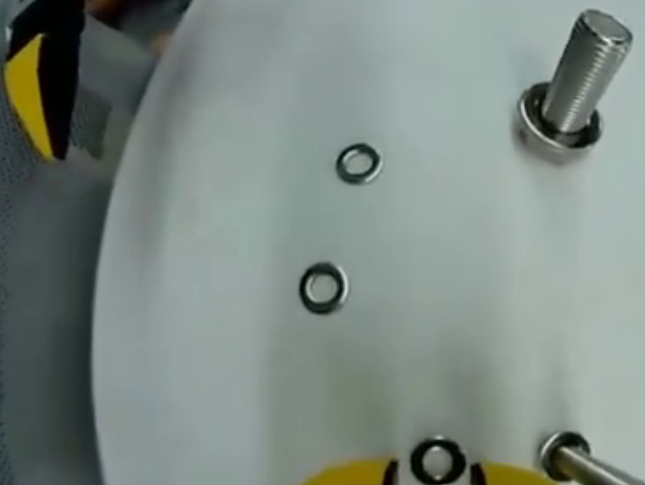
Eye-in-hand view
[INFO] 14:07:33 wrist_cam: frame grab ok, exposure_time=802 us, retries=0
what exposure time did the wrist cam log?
802 us
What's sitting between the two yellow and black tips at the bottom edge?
A metal ring that looks like a washer is between the two tips.
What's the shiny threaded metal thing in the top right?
It's a metal bolt standing on its head.
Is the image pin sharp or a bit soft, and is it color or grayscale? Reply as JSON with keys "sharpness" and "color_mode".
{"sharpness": "a bit soft", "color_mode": "color"}
Looking at this photo, would you say the small upright bolt @ x=602, y=478 is nearer to the camera than the large upright bolt @ x=572, y=84? True or false?
true
